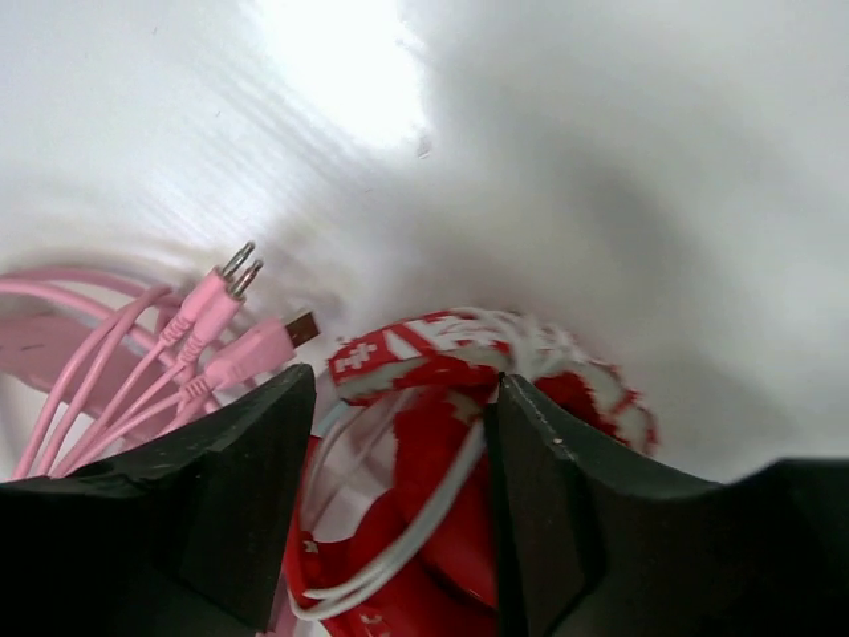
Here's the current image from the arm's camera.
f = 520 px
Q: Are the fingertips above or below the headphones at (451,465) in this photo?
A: above
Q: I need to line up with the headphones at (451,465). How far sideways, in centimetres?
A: right: 1.5
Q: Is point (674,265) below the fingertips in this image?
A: no
